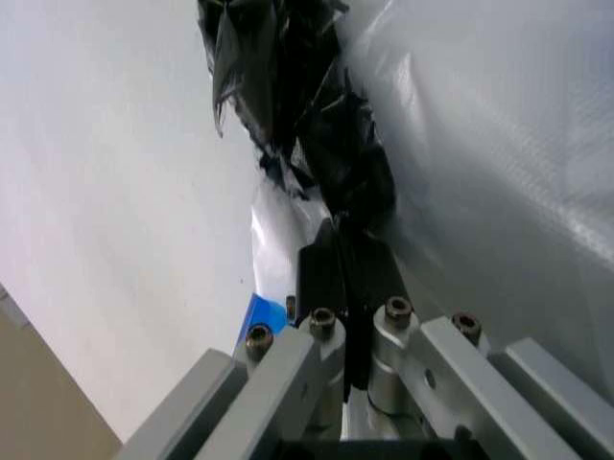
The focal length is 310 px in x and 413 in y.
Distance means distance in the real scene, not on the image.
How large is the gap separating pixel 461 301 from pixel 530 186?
42 mm

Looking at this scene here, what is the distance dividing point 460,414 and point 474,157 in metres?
0.068

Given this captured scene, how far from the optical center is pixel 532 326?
109 mm

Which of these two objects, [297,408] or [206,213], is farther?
[206,213]

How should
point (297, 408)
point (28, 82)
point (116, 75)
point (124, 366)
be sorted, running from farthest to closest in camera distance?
point (124, 366) → point (28, 82) → point (116, 75) → point (297, 408)

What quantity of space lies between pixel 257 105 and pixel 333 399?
7.7 cm

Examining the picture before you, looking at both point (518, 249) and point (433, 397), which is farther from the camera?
point (518, 249)

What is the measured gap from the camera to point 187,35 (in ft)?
0.594

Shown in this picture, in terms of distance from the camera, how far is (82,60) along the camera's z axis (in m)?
0.243

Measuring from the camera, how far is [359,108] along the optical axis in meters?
0.118

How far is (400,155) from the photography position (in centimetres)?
12.6

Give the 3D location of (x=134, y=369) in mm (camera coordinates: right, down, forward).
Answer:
(-248, 150, 455)

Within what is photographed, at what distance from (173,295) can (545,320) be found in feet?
0.961

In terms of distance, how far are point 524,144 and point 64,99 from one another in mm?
343

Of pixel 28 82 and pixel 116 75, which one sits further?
pixel 28 82

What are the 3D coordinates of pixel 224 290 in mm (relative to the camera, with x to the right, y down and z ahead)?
(-65, 36, 256)

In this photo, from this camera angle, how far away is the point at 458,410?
6.7cm

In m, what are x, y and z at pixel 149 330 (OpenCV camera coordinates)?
(-0.184, 0.087, 0.371)

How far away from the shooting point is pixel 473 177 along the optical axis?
0.109m

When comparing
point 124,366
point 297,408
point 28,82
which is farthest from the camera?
point 124,366

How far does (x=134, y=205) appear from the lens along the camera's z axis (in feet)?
0.925

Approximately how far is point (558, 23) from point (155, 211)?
0.887ft

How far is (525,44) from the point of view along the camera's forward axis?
0.100 meters
